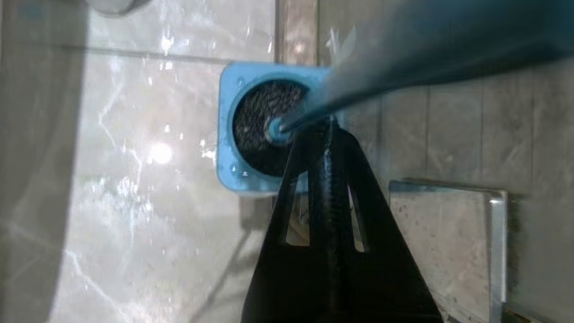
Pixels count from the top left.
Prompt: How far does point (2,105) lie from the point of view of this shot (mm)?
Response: 400 mm.

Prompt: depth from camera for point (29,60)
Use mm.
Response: 405 mm.

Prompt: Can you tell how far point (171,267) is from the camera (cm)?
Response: 44.0 cm.

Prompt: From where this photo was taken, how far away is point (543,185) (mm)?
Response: 522 mm.

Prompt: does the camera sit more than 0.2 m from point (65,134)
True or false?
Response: True.

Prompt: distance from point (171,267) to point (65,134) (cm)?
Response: 19.3 cm.

